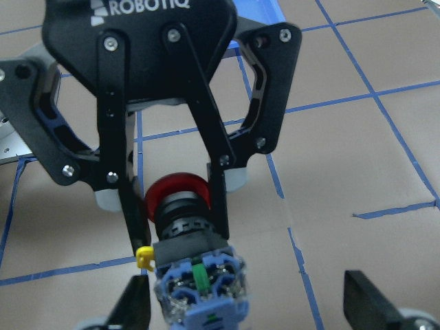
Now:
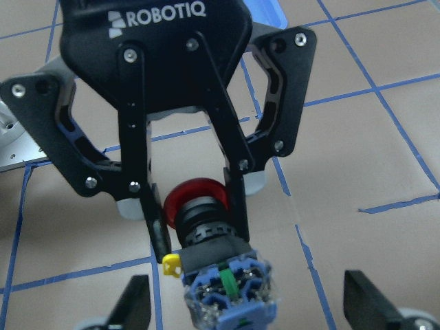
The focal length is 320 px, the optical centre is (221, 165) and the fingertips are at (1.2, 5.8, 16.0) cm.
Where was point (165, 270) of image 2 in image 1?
[139, 263]
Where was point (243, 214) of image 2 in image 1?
[224, 211]
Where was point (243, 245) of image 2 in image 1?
[219, 240]
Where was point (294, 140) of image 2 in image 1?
[277, 137]
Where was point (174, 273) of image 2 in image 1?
[149, 266]
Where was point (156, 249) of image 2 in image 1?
[133, 243]
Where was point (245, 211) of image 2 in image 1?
[225, 207]
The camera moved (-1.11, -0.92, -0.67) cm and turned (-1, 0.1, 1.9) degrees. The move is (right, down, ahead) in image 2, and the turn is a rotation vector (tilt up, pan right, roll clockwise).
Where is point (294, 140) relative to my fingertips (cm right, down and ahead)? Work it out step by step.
Match in image 1: (277, 137)
Lens distortion: small
Without the rotation = (277, 137) rotated by (1, -0.1, -1.9) degrees = (275, 130)
Parallax in x = 275 - 294 = -19 px
Pixels from centre = 275 - 221 = 54 px
Depth = (focal length × move right - pixels from centre × move ahead) / parallax = (320 × (-1.11) - 54 × (-0.67)) / (-19) = (-355.2 - (-36.18)) / (-19) = -319.02 / (-19) = 16.8 cm
Right of the camera = (x - centre x) × depth / focal length = (294 - 221) × 16.8 / 320 = 3.8 cm
Down from the camera = (y - centre y) × depth / focal length = (140 - 165) × 16.8 / 320 = -1.3 cm
From the fingertips = (right, down, depth) - fingertips = (3.8, -1.3, 16.8) - (1.2, 5.8, 16.0) = (2.6, -7.1, 0.8) cm
Between the fingers? no
